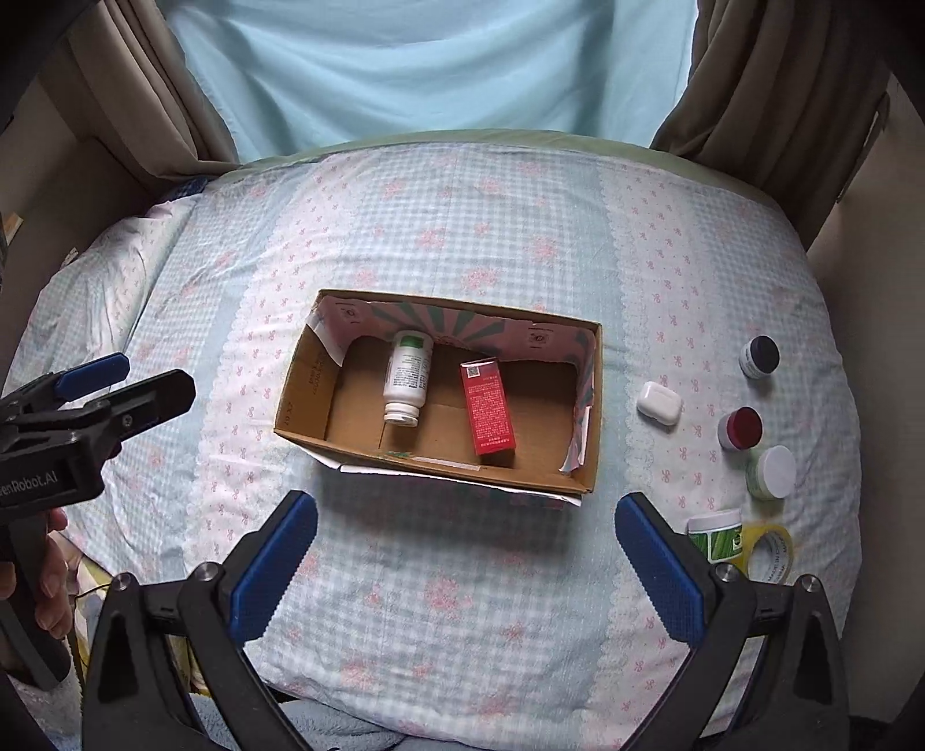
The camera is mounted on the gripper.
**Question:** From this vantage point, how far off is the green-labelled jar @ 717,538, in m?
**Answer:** Around 0.277 m.

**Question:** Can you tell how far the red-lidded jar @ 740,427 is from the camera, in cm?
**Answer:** Around 32.8 cm.

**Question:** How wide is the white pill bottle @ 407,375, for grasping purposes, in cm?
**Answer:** Around 4.7 cm.

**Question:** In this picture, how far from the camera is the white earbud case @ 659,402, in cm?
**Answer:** Around 37.1 cm.

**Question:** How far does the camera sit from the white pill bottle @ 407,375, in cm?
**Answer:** Around 38.7 cm.

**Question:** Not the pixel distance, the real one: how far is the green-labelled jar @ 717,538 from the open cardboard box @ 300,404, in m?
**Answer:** Around 0.480 m.

